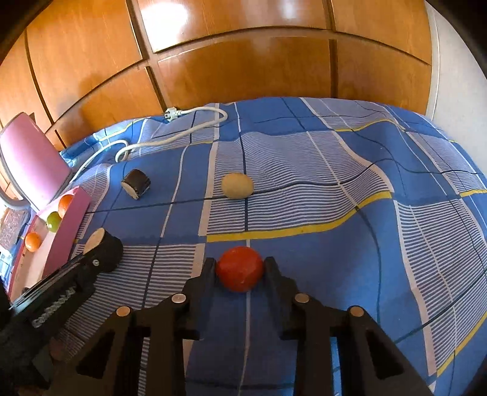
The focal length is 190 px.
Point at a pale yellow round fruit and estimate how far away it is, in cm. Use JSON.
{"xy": [237, 186], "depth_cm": 16.3}
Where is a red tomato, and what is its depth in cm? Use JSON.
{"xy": [240, 266], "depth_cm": 10.6}
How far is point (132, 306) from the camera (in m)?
0.115
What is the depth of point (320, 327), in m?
0.056
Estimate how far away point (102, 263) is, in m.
0.125
